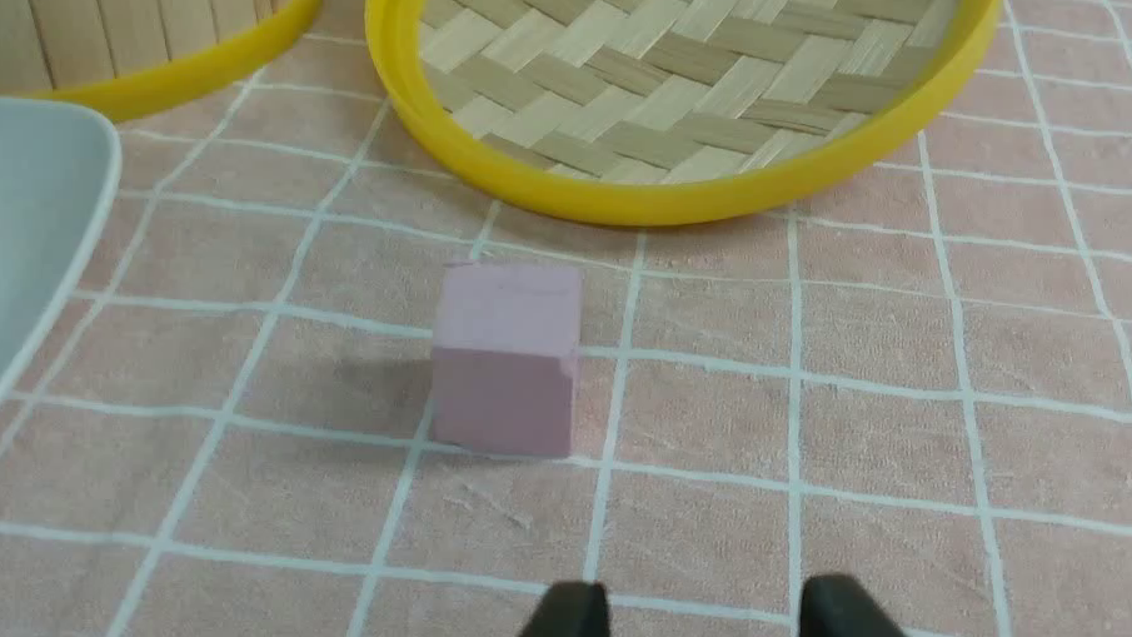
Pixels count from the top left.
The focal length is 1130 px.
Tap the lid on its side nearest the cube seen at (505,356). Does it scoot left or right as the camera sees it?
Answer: Right.
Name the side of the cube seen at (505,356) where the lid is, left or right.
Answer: Right.
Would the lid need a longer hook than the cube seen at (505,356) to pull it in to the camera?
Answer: Yes.
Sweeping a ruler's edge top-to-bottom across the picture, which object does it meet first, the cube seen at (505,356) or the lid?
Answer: The lid.
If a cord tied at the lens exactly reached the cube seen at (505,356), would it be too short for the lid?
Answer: Yes.
